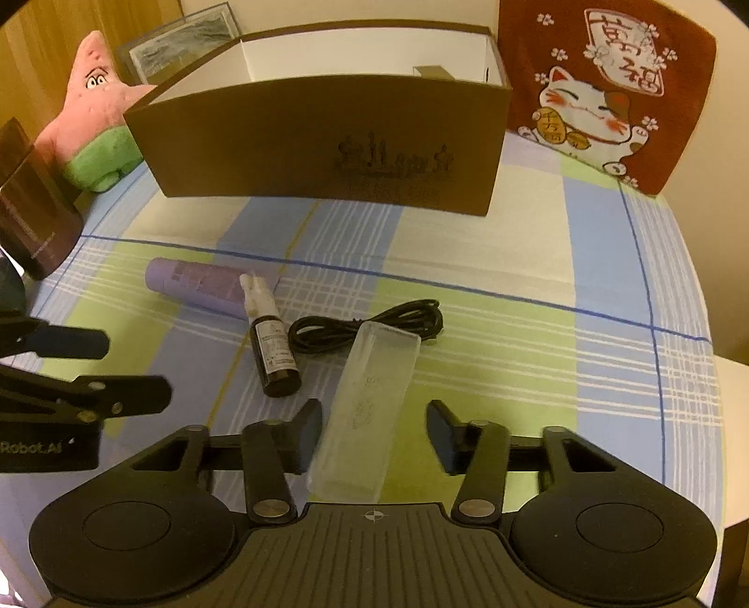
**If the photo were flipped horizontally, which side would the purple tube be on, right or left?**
right

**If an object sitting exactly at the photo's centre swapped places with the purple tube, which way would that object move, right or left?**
left

